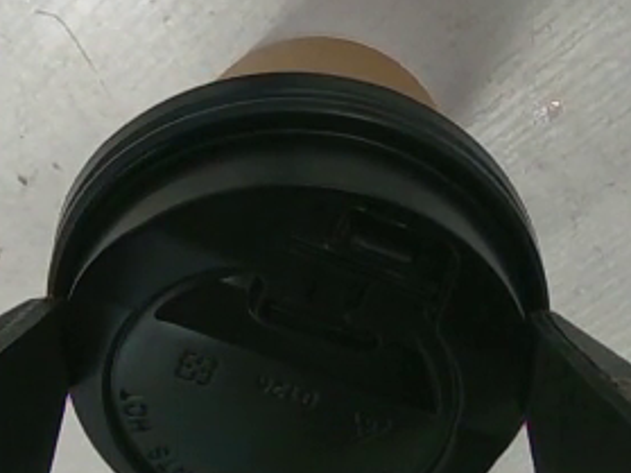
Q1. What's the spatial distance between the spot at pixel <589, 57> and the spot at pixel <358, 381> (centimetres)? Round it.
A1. 12 cm

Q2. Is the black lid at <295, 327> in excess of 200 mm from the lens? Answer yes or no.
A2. No

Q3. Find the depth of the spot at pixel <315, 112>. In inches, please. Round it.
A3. 5 in

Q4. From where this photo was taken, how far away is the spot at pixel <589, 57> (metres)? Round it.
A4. 0.22 m

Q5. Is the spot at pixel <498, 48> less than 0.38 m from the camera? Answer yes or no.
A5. Yes

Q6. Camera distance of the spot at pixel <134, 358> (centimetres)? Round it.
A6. 14 cm

